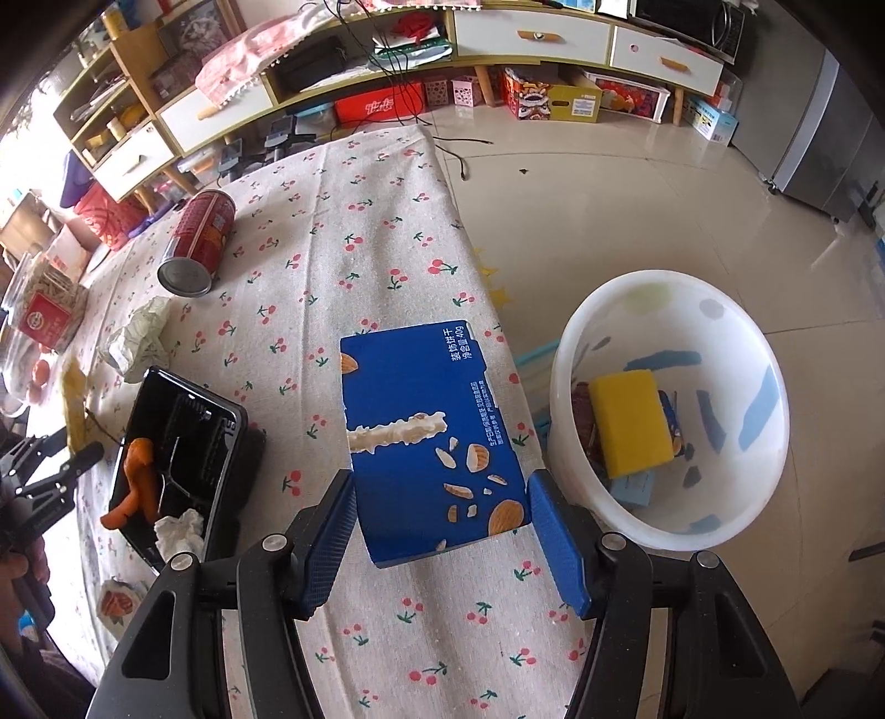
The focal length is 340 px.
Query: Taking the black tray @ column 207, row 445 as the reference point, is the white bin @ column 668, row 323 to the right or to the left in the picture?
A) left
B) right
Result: B
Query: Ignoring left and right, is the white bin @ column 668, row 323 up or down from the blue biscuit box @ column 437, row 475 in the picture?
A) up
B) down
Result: A
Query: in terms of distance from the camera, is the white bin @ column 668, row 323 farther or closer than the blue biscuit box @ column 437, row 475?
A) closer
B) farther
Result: B
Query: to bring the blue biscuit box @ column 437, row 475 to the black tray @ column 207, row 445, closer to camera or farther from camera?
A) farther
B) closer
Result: A
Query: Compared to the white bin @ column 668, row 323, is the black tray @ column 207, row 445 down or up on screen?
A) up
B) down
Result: B
